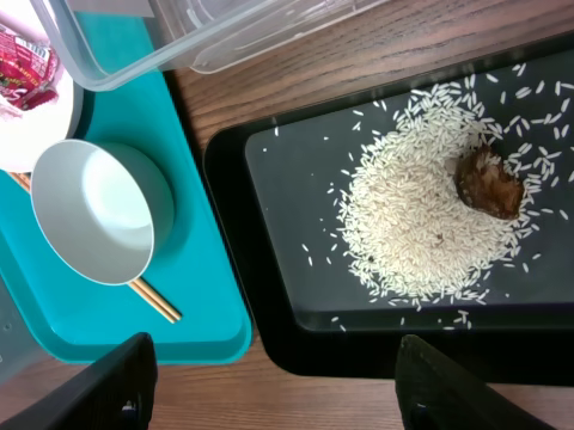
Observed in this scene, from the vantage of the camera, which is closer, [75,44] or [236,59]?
[75,44]

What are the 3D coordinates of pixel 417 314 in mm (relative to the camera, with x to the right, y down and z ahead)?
(94, 72, 281)

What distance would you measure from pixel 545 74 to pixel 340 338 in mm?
220

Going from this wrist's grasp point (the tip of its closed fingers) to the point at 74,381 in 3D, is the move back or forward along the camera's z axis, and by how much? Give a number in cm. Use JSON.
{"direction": "back", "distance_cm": 2.8}

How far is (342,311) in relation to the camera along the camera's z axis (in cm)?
30.3

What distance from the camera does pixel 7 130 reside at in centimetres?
34.1

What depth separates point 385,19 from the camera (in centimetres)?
22.5

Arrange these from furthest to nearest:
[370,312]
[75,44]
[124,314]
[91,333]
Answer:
[91,333], [124,314], [370,312], [75,44]

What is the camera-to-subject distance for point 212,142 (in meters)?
0.248

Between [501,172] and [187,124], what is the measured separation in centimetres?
21.6

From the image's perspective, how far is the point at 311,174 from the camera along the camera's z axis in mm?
271

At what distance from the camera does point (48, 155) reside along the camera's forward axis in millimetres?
294

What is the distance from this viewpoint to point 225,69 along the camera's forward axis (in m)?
0.269

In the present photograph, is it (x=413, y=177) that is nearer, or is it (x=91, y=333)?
(x=413, y=177)

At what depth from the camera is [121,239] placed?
1.119ft

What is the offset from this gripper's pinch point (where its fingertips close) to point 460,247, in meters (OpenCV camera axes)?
(0.114, -0.014, 0.155)

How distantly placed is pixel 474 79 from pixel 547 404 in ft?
0.748

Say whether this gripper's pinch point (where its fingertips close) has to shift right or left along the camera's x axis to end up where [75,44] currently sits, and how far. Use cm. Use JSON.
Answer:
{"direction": "left", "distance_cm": 10.0}

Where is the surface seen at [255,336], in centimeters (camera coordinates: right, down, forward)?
(-2.8, 10.8, 34.6)

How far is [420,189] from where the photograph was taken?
0.245m

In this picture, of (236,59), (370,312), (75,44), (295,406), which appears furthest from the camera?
(295,406)

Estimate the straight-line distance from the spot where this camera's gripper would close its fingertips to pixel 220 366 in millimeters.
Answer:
311

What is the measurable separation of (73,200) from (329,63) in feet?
0.799

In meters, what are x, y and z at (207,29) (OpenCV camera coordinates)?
(-0.032, -0.075, 0.154)

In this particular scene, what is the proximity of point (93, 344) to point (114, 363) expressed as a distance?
0.418 meters

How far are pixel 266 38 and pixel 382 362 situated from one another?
0.767 ft
